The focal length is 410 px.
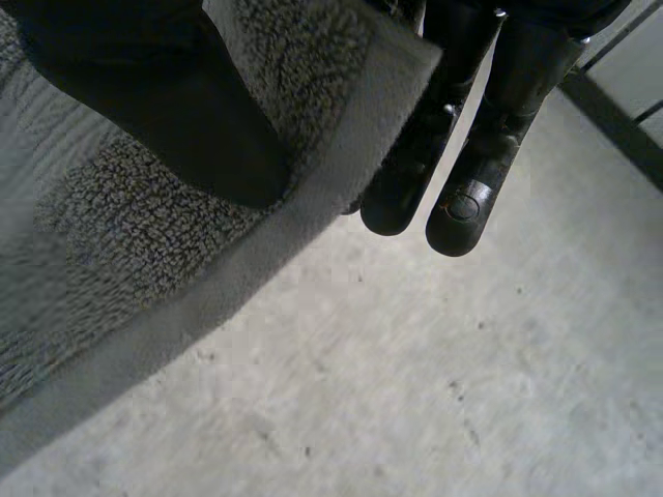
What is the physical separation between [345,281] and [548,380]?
0.420 m

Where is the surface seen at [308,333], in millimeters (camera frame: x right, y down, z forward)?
(-30, 135, 623)

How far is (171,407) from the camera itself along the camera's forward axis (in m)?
0.522

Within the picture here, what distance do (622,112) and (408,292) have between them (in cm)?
93.3

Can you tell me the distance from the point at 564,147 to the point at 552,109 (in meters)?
0.130

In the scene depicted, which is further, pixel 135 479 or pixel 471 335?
pixel 471 335

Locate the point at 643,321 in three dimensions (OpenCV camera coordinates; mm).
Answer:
(694, 168, 887)

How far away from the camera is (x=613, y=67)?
1.131 meters

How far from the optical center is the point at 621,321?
0.866 meters

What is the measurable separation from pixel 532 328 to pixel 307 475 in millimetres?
503

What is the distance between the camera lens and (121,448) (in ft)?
1.595

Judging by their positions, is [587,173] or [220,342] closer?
[220,342]

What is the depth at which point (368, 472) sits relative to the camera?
0.568 m

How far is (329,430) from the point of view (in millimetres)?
575

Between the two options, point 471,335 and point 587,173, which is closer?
point 471,335

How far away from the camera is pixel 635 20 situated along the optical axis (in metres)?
1.076

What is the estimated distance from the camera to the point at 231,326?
59.1 centimetres
